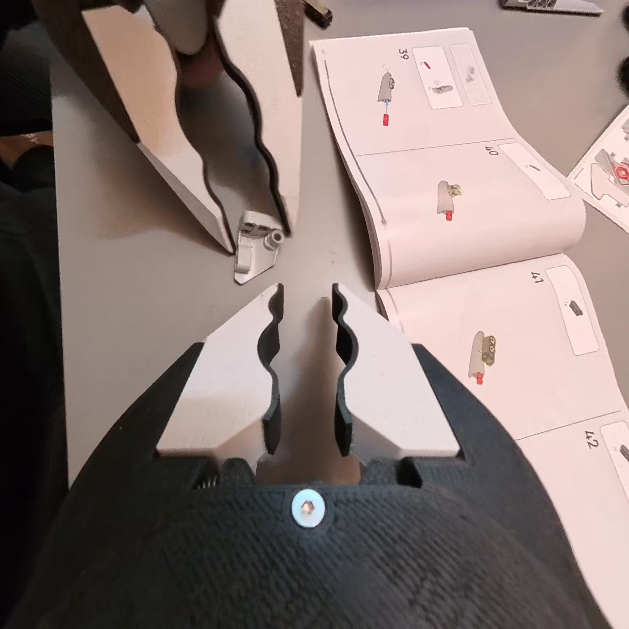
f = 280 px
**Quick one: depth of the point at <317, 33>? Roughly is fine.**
The point at <317, 33> lies at roughly 0.21 m from the camera.

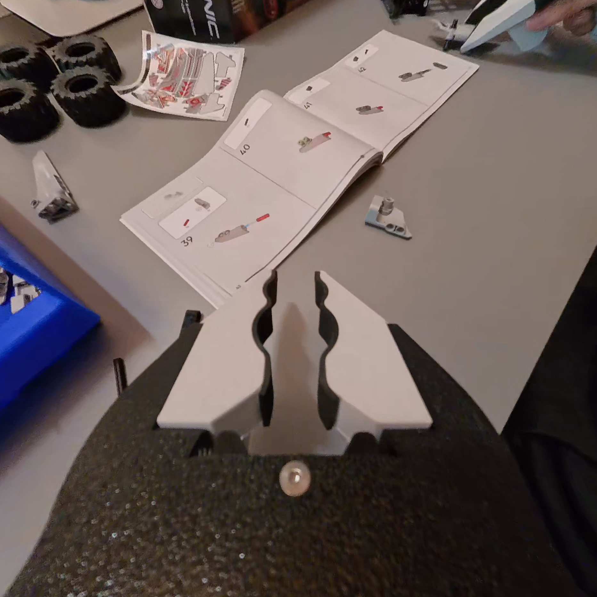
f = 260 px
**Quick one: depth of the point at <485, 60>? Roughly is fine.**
The point at <485, 60> lies at roughly 0.30 m from the camera.

